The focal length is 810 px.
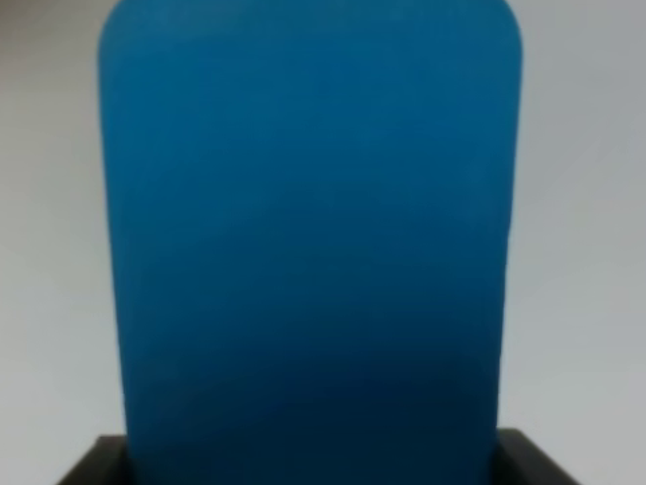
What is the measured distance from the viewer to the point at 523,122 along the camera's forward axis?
0.256m

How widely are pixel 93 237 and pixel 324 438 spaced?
0.151 meters

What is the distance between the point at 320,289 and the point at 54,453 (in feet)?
0.587

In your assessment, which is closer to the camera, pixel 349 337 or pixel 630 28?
pixel 349 337

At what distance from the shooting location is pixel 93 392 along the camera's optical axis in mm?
252

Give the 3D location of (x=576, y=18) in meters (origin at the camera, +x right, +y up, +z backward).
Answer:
(0.076, 0.067, -0.250)

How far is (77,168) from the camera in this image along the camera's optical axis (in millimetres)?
241

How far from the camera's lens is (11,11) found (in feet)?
0.760

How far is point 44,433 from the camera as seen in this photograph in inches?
9.96

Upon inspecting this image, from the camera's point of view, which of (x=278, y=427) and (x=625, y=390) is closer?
(x=278, y=427)

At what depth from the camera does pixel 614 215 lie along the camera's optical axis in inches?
10.35

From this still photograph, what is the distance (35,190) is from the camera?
24.0 centimetres

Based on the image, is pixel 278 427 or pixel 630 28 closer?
pixel 278 427

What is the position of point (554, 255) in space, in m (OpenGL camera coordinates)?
(0.074, -0.004, -0.263)

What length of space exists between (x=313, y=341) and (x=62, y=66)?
0.158 m

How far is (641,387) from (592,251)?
0.050 m

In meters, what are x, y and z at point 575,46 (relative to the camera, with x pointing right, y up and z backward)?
(0.076, 0.059, -0.252)

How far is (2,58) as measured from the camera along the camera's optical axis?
0.765 ft

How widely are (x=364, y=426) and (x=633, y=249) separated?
17.9 centimetres

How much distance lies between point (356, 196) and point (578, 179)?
0.557 ft

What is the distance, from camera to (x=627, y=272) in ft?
0.876
